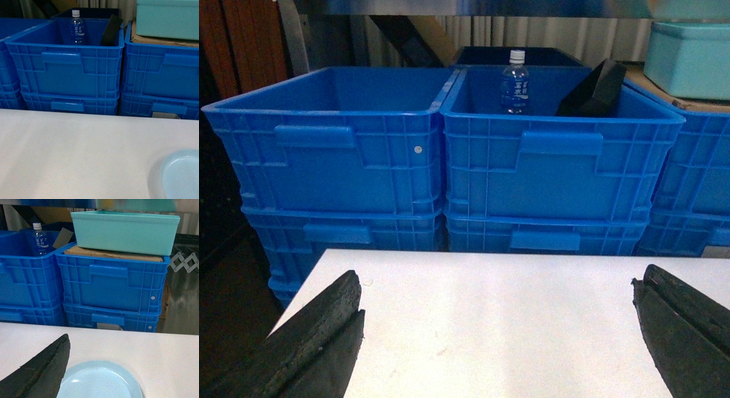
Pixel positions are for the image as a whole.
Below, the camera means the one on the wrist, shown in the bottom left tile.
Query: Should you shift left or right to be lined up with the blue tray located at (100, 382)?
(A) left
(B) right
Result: A
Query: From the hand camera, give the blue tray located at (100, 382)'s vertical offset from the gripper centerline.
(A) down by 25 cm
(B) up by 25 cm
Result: A
